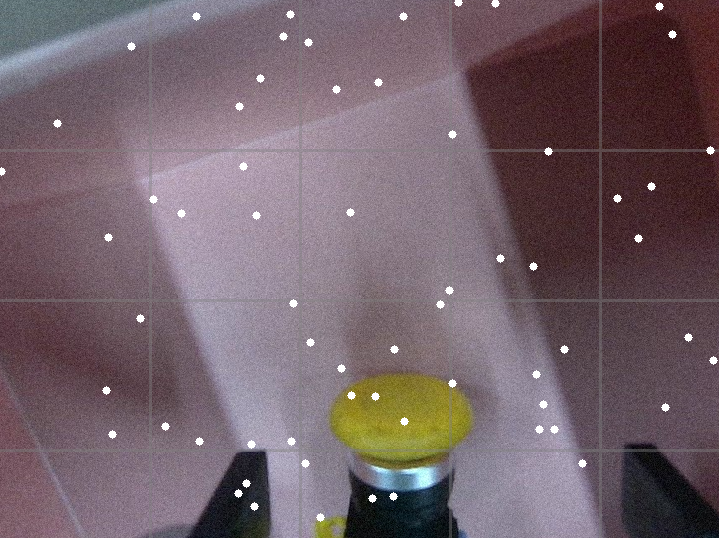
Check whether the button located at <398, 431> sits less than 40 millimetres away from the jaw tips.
Yep
